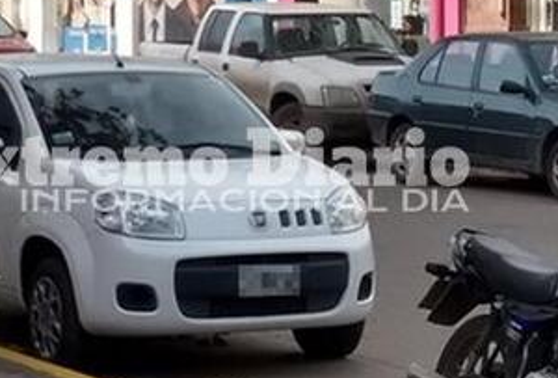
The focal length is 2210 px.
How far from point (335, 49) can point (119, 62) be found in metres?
12.0

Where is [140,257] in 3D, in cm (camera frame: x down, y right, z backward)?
(34, -69, -1101)

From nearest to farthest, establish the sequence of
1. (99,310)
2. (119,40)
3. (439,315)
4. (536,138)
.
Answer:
(439,315)
(99,310)
(536,138)
(119,40)

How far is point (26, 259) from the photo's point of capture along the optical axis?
38.6 feet

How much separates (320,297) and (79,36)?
3272cm

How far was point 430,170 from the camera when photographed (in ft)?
72.4

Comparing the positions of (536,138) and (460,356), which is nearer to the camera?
(460,356)

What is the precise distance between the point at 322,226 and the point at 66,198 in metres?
1.34

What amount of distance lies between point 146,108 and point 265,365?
157cm

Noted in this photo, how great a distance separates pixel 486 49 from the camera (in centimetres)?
2146

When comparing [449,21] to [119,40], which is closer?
[449,21]

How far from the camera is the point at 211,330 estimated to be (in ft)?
36.7

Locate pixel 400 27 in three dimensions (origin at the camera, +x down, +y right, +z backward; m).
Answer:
(-2.56, 1.93, -35.06)

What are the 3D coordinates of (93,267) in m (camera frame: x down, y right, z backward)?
(0.39, -0.93, -11.12)

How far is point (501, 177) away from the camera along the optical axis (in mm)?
23122

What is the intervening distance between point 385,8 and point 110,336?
19.1m

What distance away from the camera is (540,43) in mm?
21272

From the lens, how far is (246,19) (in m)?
24.7

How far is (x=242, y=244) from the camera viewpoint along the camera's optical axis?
11183 mm

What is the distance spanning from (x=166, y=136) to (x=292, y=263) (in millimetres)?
1147

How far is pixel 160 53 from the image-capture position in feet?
87.5

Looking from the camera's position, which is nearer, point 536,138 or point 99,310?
point 99,310

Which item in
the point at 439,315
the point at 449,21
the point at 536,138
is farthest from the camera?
the point at 449,21
